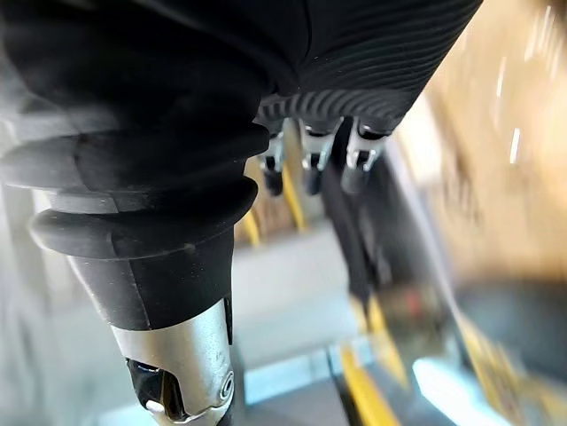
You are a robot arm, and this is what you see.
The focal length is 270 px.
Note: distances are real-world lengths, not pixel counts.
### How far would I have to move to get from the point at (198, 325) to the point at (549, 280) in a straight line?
About 37.5 centimetres

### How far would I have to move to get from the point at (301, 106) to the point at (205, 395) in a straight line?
About 10.2 centimetres

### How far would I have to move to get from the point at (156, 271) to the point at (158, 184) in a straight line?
About 2.4 centimetres

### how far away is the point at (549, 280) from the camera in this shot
About 27.9 centimetres

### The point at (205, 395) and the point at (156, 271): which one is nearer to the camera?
The point at (156, 271)

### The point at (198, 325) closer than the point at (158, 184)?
No

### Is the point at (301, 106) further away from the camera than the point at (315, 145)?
No

